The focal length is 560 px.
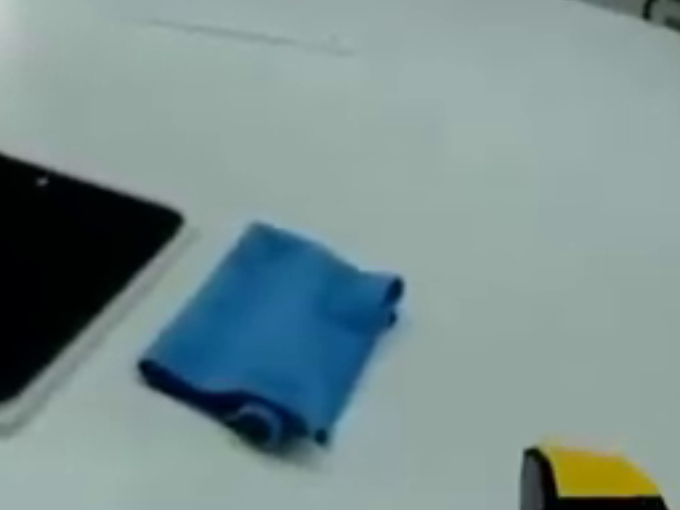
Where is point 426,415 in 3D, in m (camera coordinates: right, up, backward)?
(0.039, -0.067, -0.229)

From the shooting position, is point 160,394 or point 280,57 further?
point 280,57

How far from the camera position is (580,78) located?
1.930 feet

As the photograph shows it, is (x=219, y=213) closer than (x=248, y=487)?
No

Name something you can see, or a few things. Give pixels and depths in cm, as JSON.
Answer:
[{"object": "cloth", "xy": [272, 328], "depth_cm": 24.1}]

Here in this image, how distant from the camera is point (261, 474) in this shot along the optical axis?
198mm

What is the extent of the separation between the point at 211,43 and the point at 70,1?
0.31 meters

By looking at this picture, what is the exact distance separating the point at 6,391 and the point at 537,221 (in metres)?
0.31

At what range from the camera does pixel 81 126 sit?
0.39 metres

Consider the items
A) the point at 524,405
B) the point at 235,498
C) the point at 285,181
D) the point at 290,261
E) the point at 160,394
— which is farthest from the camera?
the point at 285,181

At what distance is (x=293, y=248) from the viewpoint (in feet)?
0.92

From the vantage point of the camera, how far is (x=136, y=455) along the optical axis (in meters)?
0.19

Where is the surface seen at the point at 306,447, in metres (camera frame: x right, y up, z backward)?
(-0.010, -0.075, -0.211)

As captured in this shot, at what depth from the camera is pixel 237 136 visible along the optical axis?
392mm

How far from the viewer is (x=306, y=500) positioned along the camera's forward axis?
193mm

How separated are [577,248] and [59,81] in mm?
450

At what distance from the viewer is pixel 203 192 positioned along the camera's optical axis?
332mm

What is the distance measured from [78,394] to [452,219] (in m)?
0.23
